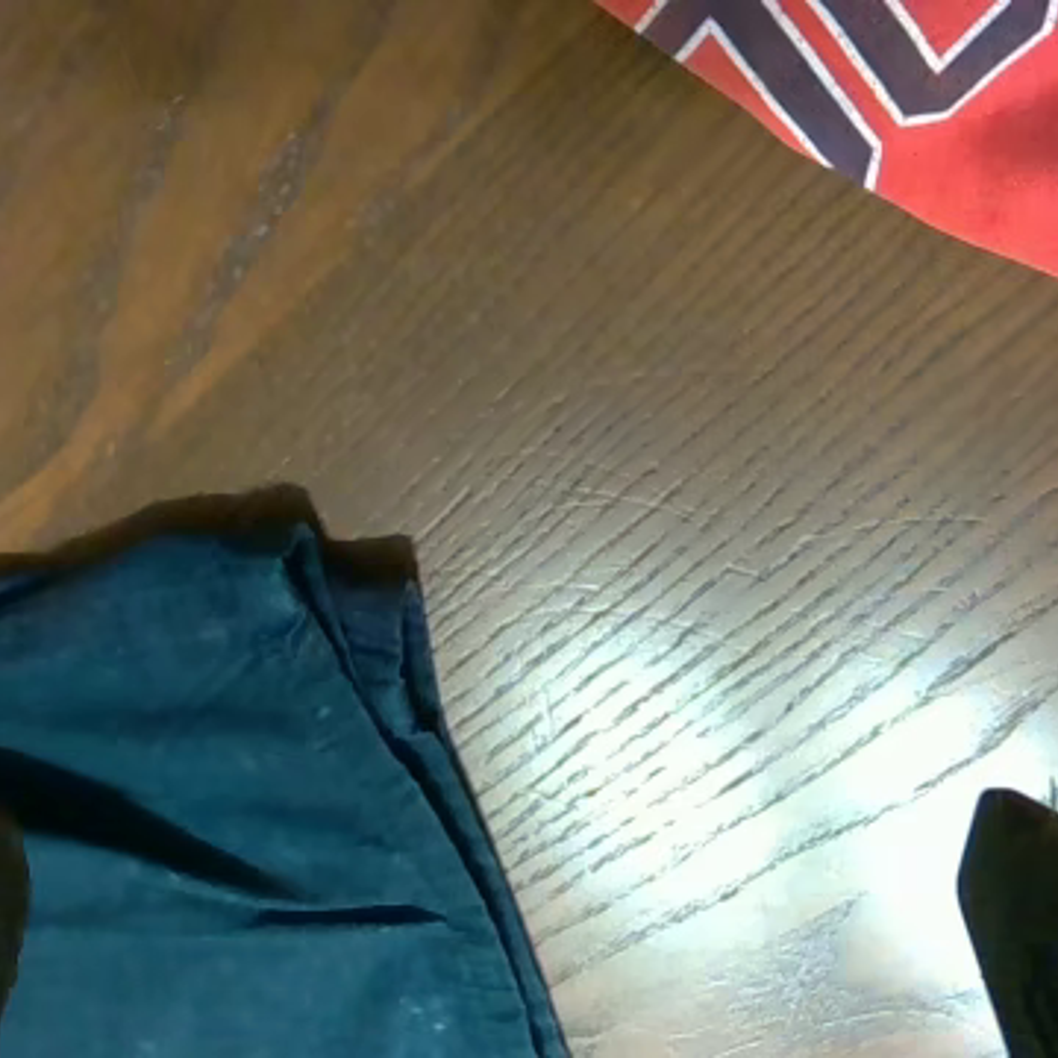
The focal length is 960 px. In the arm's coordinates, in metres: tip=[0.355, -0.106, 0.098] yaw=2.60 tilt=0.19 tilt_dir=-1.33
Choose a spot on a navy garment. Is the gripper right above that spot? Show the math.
Navy garment: pixel (171, 695)
Going straight down, the gripper lands at: (557, 540)
Gap right in the image ≈ -0.088 m
Gap up in the image ≈ -0.041 m
Image right, in the arm's axes = (cos(yaw), sin(yaw)) = (cos(2.60), sin(2.60)) = (-0.857, 0.516)
Image up, in the arm's axes = (-sin(yaw), cos(yaw)) = (-0.516, -0.857)
Move = gap right × image right + gap up × image up = -0.088 × (-0.857, 0.516) + (-0.041) × (-0.516, -0.857) = (0.097, -0.010) m
Target = tip + move = (0.355, -0.106) + (0.097, -0.010) = (0.452, -0.116) m
Length of the move = √(0.097² + (-0.010)²) = 0.098 m
Lined up (within 0.02 m)? 0.098 ≥ 0.02, so no
